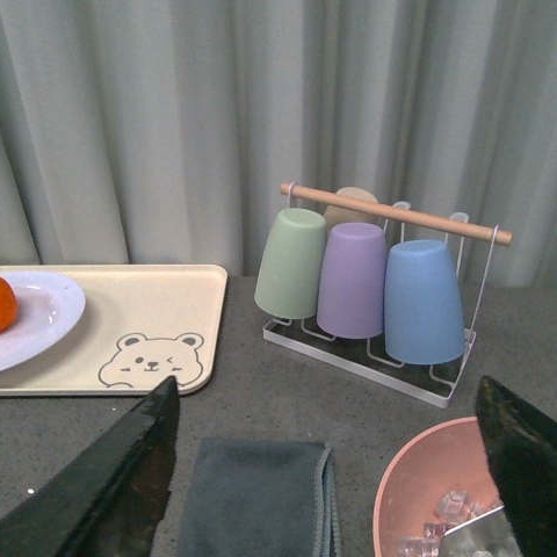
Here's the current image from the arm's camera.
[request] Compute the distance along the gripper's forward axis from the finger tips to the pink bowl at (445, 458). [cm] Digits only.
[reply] 15.1
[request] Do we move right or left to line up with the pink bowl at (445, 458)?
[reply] right
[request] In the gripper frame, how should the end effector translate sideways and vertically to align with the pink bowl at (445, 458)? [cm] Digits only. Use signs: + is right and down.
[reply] 11.1, 20.9
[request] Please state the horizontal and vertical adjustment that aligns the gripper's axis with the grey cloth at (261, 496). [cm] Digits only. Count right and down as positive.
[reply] -2.5, 26.7
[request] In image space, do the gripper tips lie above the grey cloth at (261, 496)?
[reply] yes
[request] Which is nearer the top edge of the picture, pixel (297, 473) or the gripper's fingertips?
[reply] the gripper's fingertips
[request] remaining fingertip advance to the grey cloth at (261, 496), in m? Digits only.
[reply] 0.162
